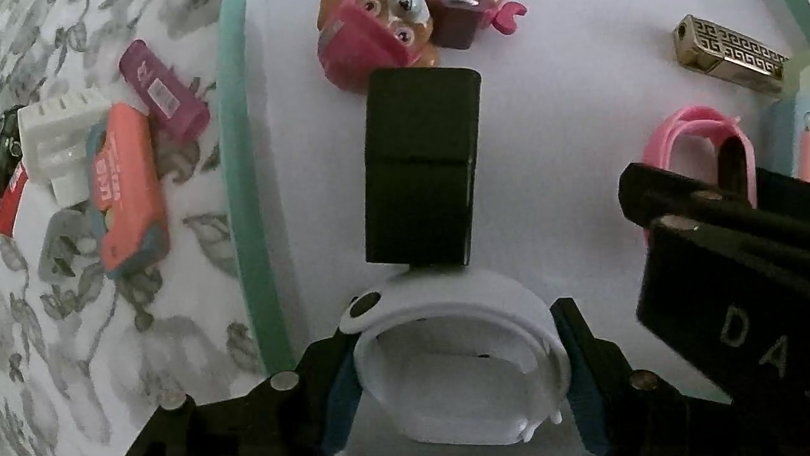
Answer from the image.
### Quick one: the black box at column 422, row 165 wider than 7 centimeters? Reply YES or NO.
NO

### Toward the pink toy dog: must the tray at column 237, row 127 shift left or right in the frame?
right

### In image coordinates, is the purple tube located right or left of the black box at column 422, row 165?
left

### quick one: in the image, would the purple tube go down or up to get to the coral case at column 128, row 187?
down

